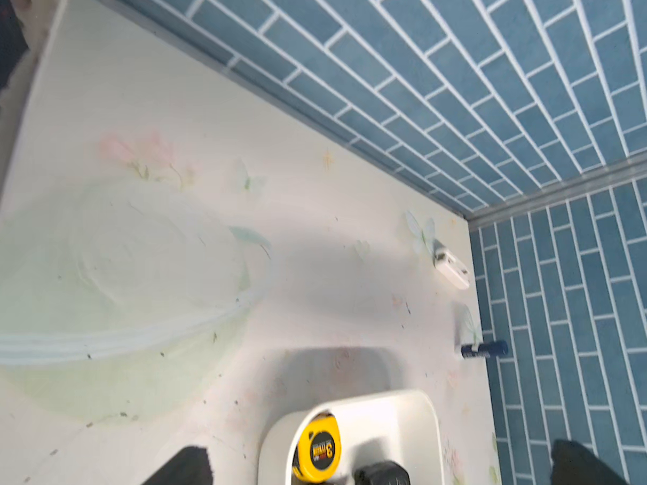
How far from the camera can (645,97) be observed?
1.560 ft

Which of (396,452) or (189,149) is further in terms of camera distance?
(396,452)

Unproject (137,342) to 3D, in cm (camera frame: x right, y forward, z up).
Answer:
(-14.9, 32.5, -7.7)

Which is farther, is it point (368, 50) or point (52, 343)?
point (368, 50)

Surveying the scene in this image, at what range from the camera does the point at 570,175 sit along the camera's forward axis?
0.678m

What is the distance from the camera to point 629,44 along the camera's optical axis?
39.6 cm

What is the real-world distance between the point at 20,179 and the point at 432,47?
412mm

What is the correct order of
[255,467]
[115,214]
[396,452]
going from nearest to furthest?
1. [115,214]
2. [255,467]
3. [396,452]

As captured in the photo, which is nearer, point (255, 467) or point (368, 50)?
point (255, 467)

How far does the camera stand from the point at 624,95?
472 mm

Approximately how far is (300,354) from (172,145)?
0.813 feet

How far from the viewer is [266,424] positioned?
0.379 m

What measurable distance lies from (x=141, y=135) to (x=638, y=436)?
83.7 cm

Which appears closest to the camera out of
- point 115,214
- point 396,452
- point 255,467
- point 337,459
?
point 115,214

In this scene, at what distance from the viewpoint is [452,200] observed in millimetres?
792

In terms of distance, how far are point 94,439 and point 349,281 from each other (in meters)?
0.309

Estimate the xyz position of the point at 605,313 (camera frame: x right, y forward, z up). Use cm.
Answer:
(54.1, 60.9, -12.8)

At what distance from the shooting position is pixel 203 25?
0.417 m

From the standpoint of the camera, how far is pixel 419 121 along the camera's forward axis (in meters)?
0.549

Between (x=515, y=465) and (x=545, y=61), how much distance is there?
70.0cm

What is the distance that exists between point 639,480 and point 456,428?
31.6 centimetres

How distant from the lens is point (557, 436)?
63.0 centimetres

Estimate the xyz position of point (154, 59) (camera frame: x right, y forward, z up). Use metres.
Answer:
(-0.167, 0.398, 0.174)
